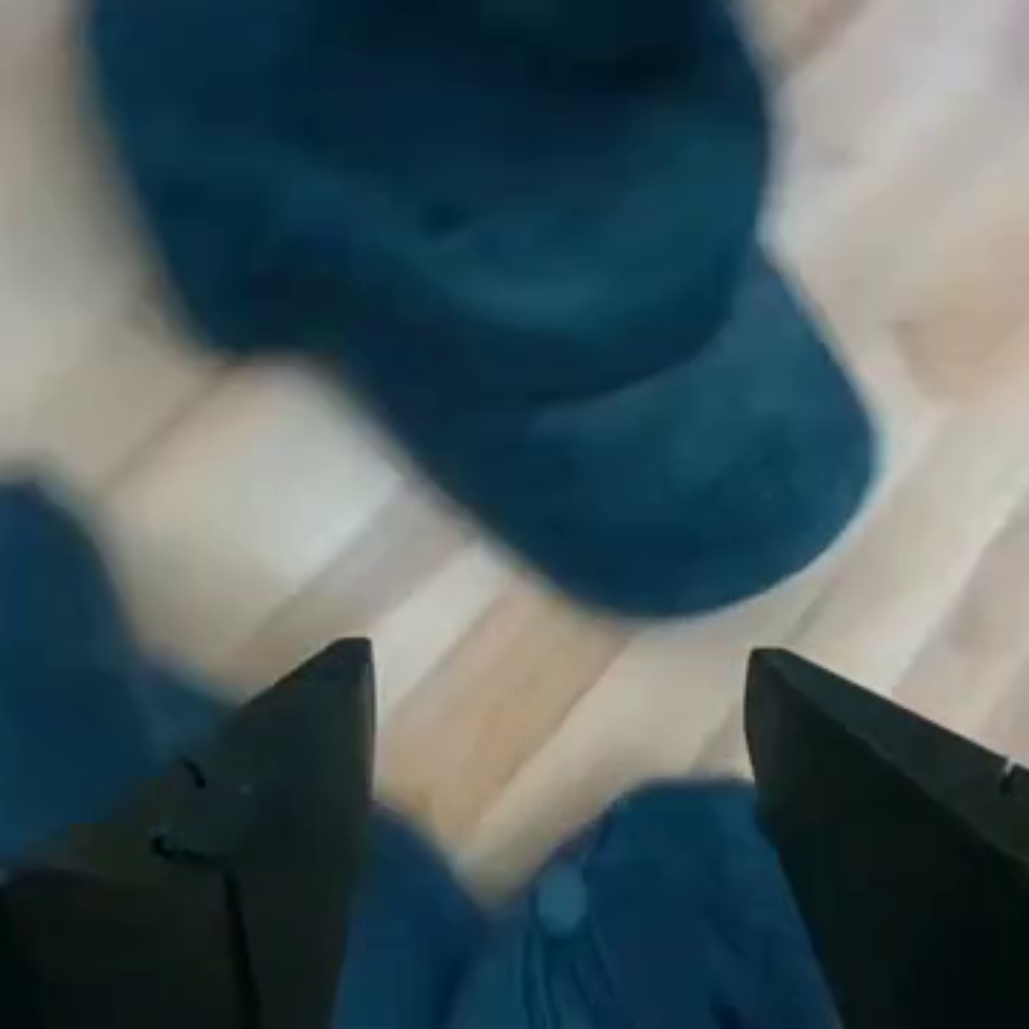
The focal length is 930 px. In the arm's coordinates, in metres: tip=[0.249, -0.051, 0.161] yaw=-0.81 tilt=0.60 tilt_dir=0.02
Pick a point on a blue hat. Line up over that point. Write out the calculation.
Blue hat: pixel (655, 938)
Spot straight below the gripper: (273, 636)
Offset right in the picture ≈ 0.107 m
Offset up in the picture ≈ -0.091 m
Picture right, in the arm's axes = (cos(yaw), sin(yaw)) = (cos(-0.81), sin(-0.81)) = (0.689, -0.724)
Picture up, in the arm's axes = (-sin(yaw), cos(yaw)) = (0.724, 0.689)
Move = offset right × picture right + offset up × picture up = 0.107 × (0.689, -0.724) + (-0.091) × (0.724, 0.689) = (0.008, -0.140) m
New position = tip + move = (0.249, -0.051) + (0.008, -0.140) = (0.257, -0.191) m
Length of the move = √(0.008² + (-0.140)²) = 0.140 m
Lined up to begin with (within 0.02 m)? 0.140 ≥ 0.02, so no
